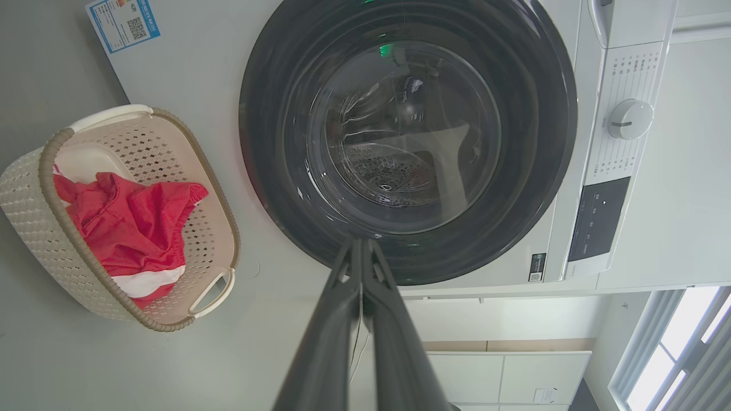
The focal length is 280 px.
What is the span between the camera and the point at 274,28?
33.7cm

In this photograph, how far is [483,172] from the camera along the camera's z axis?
41.5cm

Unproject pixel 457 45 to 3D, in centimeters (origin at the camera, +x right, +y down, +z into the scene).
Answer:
(11.3, -19.5, 35.2)

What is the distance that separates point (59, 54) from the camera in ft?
1.207

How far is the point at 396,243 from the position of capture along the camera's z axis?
45.5 centimetres

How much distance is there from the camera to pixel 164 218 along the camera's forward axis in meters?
0.369

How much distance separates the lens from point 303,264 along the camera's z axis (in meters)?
0.554

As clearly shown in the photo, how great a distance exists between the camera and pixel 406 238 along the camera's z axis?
17.89 inches

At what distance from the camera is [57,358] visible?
0.330 m

